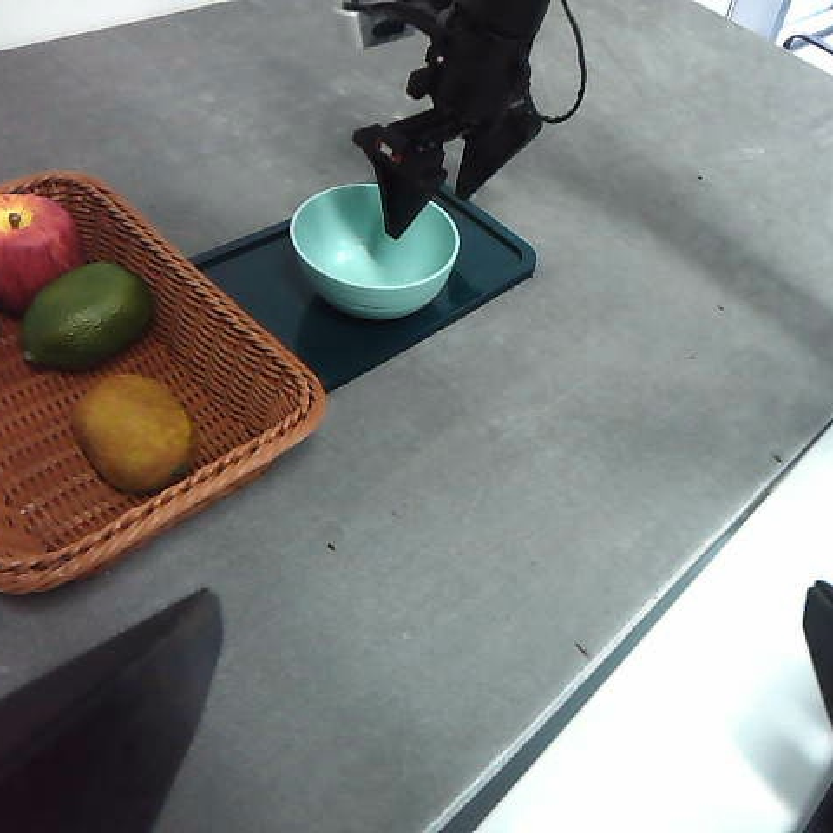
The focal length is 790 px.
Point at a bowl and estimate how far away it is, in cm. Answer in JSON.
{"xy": [373, 261], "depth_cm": 62.6}
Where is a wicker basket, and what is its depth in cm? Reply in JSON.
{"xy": [18, 504], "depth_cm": 43.9}
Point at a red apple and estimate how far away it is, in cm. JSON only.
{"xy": [18, 243], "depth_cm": 48.0}
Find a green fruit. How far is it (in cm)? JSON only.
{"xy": [85, 313], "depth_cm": 47.7}
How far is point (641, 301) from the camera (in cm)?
66.3
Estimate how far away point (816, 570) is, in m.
0.512
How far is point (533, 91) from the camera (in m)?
0.865
